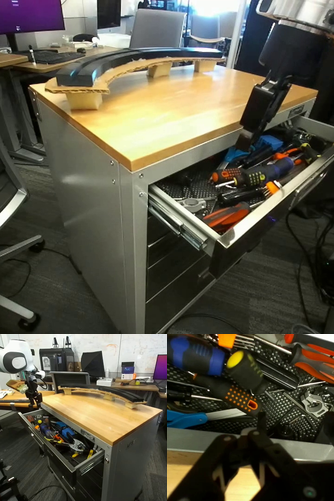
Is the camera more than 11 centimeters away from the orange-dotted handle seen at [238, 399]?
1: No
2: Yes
2
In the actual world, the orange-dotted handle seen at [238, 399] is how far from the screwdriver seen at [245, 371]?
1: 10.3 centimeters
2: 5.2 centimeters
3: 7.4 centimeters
2
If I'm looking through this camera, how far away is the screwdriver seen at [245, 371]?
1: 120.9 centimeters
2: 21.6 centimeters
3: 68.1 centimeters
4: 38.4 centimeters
2
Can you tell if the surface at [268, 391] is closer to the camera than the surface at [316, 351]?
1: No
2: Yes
1
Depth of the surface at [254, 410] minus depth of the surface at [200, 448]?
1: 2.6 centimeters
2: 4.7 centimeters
2
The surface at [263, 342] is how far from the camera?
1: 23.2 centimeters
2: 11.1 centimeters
1
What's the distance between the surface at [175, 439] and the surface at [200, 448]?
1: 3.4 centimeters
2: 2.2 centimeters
1
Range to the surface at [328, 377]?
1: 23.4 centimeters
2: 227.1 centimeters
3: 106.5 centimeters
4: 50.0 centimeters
1
